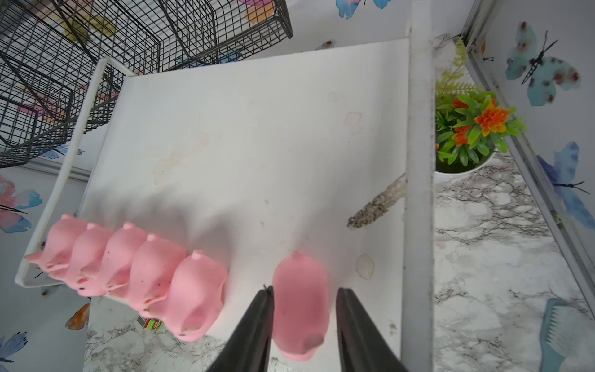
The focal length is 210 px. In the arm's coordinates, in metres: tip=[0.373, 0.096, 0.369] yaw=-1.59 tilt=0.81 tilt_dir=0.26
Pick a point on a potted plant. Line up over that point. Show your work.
Potted plant: pixel (466, 128)
Where the gripper would land: (300, 303)
Gap right in the picture: about 0.171 m
Gap up in the picture: about 0.168 m
Picture right, in the arm's axes = (cos(yaw), sin(yaw)) = (cos(-1.59), sin(-1.59)) = (-0.019, -1.000)
Picture up, in the arm's axes = (-sin(yaw), cos(yaw)) = (1.000, -0.019)
Move = gap right * picture right + gap up * picture up = 0.171 * (-0.019, -1.000) + 0.168 * (1.000, -0.019) = (0.165, -0.174) m
Target = tip + move = (0.373, 0.096) + (0.165, -0.174) = (0.538, -0.078) m
Distance to move = sqrt(0.165^2 + (-0.174)^2) = 0.240 m
Lined up to begin with (within 0.02 m)? 0.240 >= 0.02, so no
